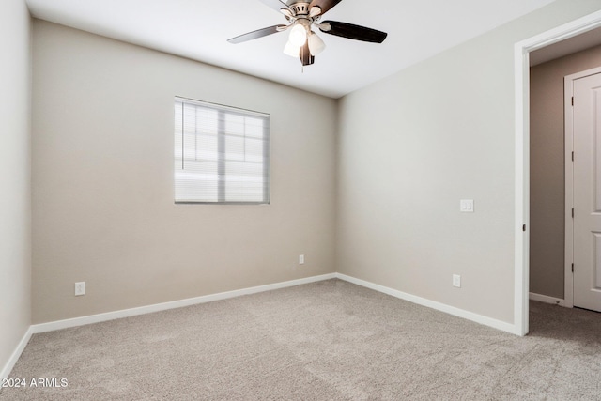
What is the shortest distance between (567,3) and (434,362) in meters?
2.83

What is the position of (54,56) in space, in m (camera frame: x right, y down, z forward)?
(-2.14, -1.25, 2.69)

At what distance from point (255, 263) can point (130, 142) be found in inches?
76.0

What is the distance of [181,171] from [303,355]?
2.22 metres

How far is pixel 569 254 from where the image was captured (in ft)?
10.9

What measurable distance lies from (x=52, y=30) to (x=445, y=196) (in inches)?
156

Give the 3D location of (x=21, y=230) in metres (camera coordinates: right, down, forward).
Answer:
(-2.09, 0.22, 2.30)

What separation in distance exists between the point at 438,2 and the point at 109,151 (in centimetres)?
311

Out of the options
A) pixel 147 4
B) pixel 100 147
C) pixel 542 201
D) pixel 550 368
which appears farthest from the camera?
pixel 542 201

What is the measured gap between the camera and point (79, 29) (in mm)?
2785

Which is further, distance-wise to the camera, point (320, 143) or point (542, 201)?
point (320, 143)

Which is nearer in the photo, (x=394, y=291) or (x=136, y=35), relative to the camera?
(x=136, y=35)

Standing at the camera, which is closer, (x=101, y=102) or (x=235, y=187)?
(x=101, y=102)

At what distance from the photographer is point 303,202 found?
14.1 feet

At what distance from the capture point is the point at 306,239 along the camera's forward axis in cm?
432

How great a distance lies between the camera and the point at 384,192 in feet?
12.7

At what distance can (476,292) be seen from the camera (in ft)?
9.53

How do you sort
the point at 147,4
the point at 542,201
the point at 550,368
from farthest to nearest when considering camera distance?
the point at 542,201 > the point at 147,4 > the point at 550,368

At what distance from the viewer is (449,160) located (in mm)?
3158

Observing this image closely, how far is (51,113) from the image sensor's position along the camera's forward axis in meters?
2.67

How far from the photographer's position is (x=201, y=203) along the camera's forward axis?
343 cm

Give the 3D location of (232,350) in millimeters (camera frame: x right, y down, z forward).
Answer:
(-508, 1120, 2303)

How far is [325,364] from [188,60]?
127 inches
